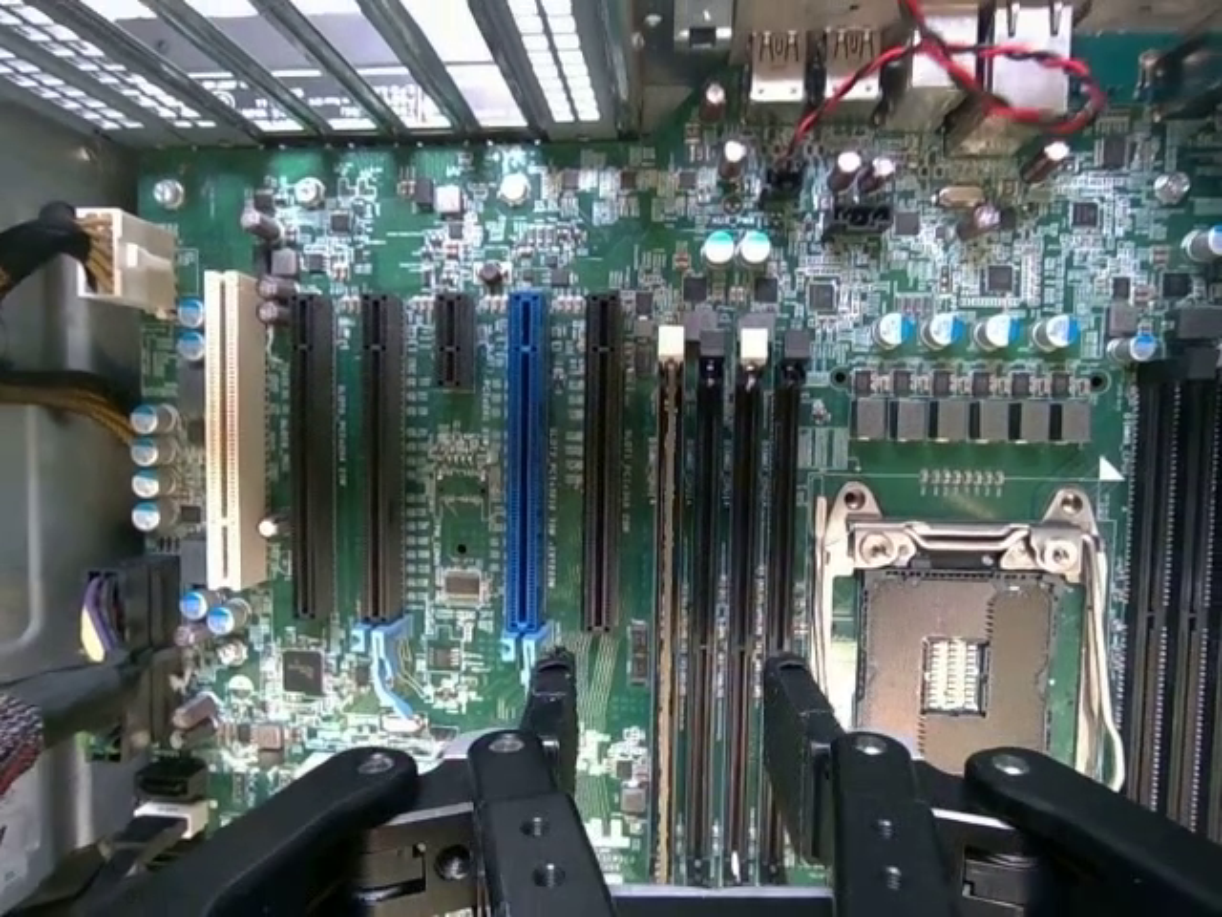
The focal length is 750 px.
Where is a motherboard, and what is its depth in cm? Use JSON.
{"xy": [663, 411], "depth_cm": 20.2}
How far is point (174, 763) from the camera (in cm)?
22.0
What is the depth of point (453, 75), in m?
0.171
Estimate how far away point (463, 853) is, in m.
0.096
